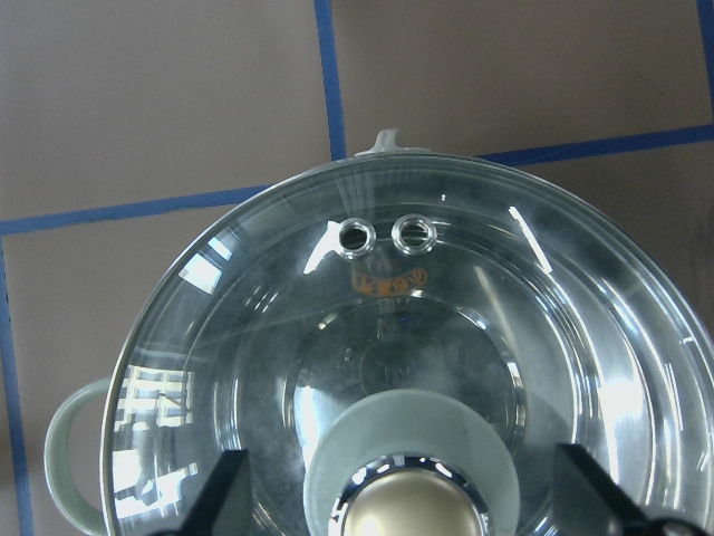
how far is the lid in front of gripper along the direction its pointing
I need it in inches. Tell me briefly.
Around 3.0 inches to go.
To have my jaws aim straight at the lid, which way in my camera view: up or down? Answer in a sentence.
It's up.
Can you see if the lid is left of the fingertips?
Yes
